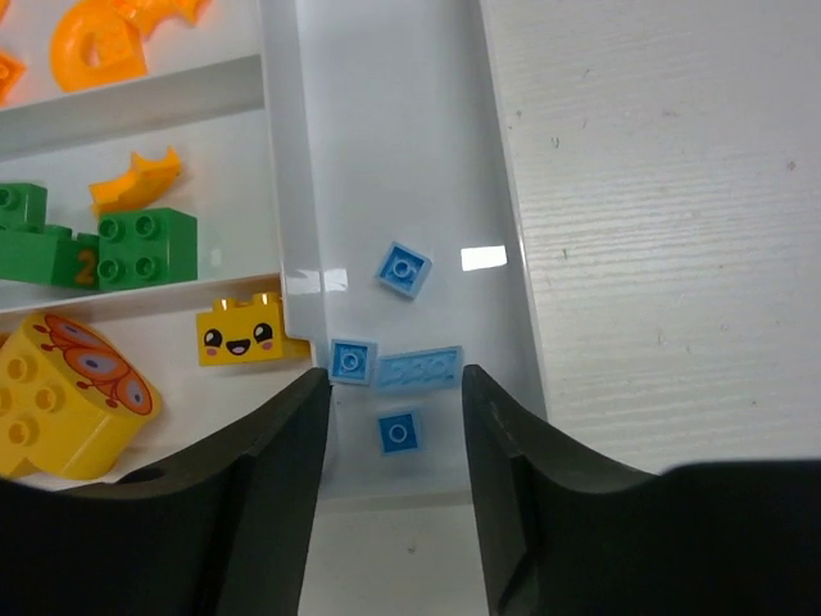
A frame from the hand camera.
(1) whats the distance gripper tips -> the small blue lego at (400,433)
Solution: Around 1.9 in, I'd say.
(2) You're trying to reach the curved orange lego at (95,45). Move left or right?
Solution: Going by the photo, left.
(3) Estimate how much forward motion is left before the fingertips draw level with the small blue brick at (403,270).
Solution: Around 2.2 in forward.
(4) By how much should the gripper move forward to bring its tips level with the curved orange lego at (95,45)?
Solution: Still 5.9 in.
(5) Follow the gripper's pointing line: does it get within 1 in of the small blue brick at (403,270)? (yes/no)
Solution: Yes
